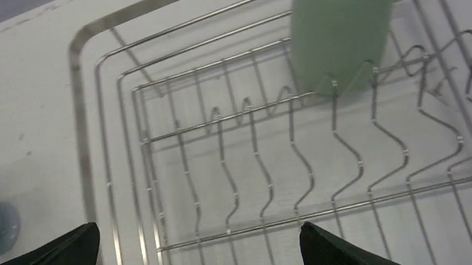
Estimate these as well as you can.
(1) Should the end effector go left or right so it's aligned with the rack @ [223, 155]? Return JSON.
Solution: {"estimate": "right"}
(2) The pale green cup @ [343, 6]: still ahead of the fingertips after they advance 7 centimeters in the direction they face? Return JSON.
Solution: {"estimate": true}
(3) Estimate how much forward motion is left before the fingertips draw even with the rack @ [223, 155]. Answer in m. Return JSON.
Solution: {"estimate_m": 0.16}
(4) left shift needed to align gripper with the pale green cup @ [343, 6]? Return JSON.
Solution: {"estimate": false}
